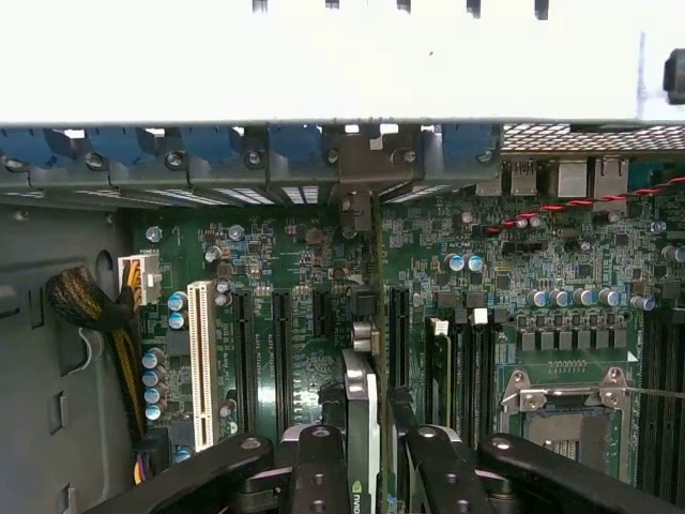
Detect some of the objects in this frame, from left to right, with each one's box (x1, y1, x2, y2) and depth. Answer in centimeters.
black cable bundle: [46, 267, 146, 443], 14.9 cm
cylindrical capacitor: [141, 348, 165, 369], 21.4 cm
cylindrical capacitor: [142, 366, 166, 388], 21.5 cm
cylindrical capacitor: [143, 382, 168, 404], 21.5 cm
cylindrical capacitor: [144, 400, 167, 421], 21.5 cm
cylindrical capacitor: [167, 291, 188, 312], 21.2 cm
cylindrical capacitor: [168, 311, 187, 330], 21.3 cm
beige expansion slot: [187, 281, 219, 452], 20.6 cm
cylindrical capacitor: [204, 245, 222, 263], 21.3 cm
black RAM slot: [233, 290, 258, 433], 21.8 cm
black RAM slot: [272, 289, 293, 437], 21.7 cm
black RAM slot: [313, 288, 334, 338], 21.8 cm
black RAM slot: [389, 287, 410, 388], 21.8 cm
cylindrical capacitor: [463, 254, 484, 273], 22.0 cm
cylindrical capacitor: [527, 289, 547, 307], 22.4 cm
cylindrical capacitor: [549, 289, 569, 307], 22.4 cm
cylindrical capacitor: [573, 289, 593, 306], 22.4 cm
cylindrical capacitor: [598, 288, 620, 307], 22.4 cm
cylindrical capacitor: [630, 296, 656, 312], 22.9 cm
cylindrical capacitor: [661, 245, 685, 263], 23.0 cm

